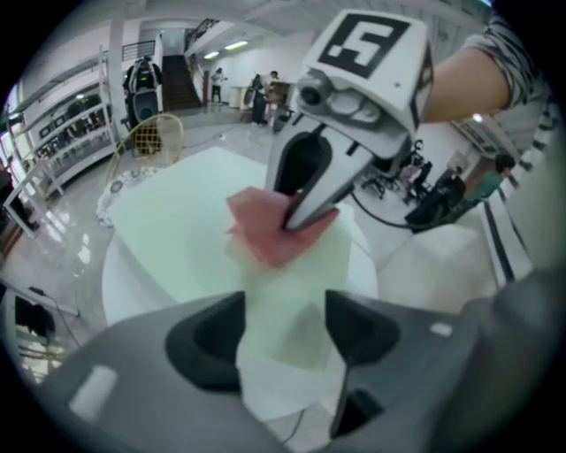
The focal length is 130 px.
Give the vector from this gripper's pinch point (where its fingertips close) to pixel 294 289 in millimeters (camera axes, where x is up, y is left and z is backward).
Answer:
(-5, -1, -8)

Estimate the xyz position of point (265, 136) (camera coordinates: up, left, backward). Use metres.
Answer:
(1.939, 0.401, -2.504)

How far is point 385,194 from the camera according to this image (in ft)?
7.39

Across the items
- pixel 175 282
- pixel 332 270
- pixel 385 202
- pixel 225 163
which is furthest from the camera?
pixel 385 202

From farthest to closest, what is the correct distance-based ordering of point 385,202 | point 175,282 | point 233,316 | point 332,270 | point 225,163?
point 385,202
point 225,163
point 332,270
point 175,282
point 233,316

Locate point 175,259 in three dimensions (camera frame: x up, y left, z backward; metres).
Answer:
(-0.031, 0.105, -0.106)

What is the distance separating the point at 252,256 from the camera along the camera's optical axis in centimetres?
12.9

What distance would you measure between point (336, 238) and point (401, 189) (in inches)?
166.23

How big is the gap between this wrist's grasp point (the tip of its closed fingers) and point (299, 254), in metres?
0.04

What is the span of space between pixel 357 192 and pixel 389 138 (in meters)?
2.18

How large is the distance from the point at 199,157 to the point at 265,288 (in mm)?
254

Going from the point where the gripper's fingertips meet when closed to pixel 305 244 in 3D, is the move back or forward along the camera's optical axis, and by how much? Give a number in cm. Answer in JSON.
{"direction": "forward", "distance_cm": 3.3}

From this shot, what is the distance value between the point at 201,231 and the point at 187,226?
0.02 m

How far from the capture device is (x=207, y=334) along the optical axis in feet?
0.11

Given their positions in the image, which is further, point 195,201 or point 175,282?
point 195,201

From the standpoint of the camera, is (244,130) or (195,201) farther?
(244,130)

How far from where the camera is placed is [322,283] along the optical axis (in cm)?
12.8

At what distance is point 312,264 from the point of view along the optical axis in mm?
139

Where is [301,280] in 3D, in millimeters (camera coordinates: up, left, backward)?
(-52, -16, -125)

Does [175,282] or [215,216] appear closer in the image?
[175,282]

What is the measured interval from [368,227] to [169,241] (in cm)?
177.2

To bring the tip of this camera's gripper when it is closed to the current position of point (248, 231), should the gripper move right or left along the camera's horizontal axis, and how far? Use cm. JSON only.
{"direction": "left", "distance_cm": 4.2}

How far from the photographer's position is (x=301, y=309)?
109 millimetres

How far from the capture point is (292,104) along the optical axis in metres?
2.58

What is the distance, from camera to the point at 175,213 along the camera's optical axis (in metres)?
0.13

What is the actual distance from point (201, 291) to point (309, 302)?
0.10 m

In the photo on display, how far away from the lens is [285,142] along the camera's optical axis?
5.20 inches
